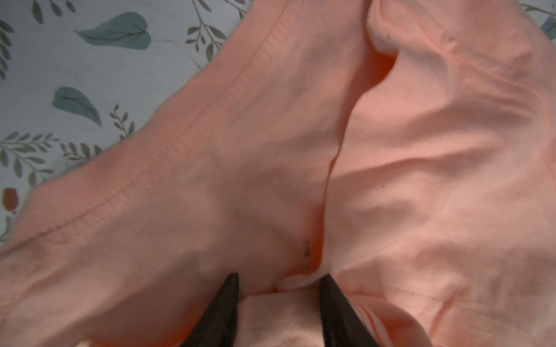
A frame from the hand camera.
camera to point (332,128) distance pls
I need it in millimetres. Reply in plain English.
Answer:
Point (332,128) sits 107 millimeters from the camera.
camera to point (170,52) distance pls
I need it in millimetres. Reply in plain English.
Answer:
Point (170,52) sits 101 millimeters from the camera.
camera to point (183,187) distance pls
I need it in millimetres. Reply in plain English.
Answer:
Point (183,187) sits 98 millimeters from the camera.
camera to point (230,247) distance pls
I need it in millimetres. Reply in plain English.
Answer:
Point (230,247) sits 99 millimeters from the camera.
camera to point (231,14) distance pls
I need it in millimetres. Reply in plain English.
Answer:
Point (231,14) sits 107 millimeters from the camera.
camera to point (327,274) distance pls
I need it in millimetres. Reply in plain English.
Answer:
Point (327,274) sits 91 millimeters from the camera.
